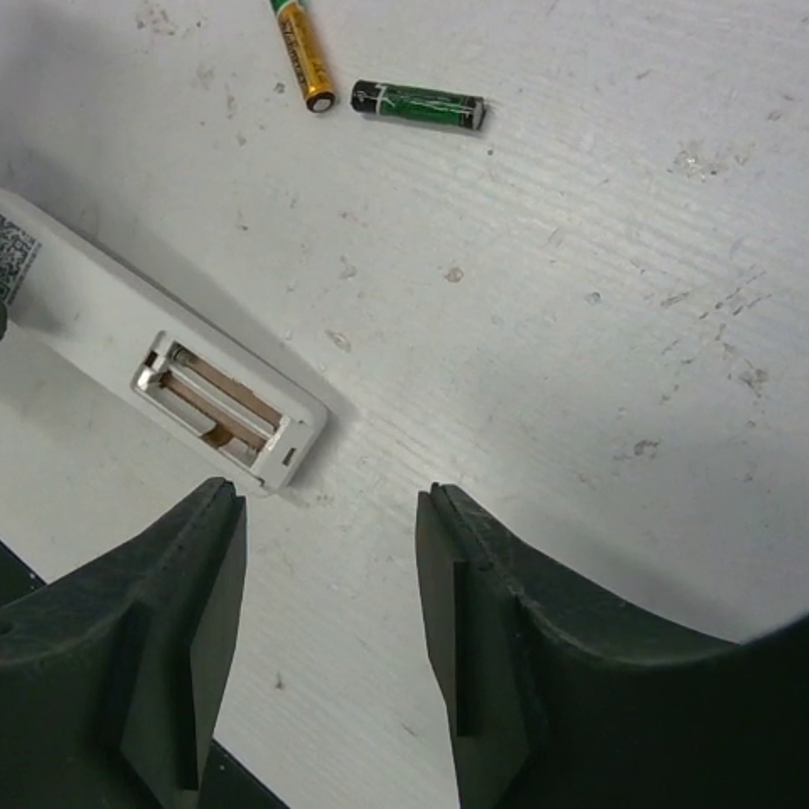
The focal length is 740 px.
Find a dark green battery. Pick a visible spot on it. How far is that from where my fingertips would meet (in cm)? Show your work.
Where the fingertips would meet: at (328, 493), depth ≈ 14.9 cm
Dark green battery: at (420, 105), depth ≈ 22.8 cm
Ahead = object depth − fingertip depth = 22.8 − 14.9 = 7.9 cm
Right of the fingertips ≈ 2.7 cm
Down from the fingertips ≈ -11.1 cm
Straight-line distance = √(ahead² + right² + down²) = √(7.9² + 2.7² + (-11.1)²) = 13.9 cm
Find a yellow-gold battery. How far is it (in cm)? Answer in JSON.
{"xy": [302, 42], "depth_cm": 24.4}
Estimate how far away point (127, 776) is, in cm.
7.2
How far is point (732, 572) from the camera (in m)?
0.201
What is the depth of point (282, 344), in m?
0.259
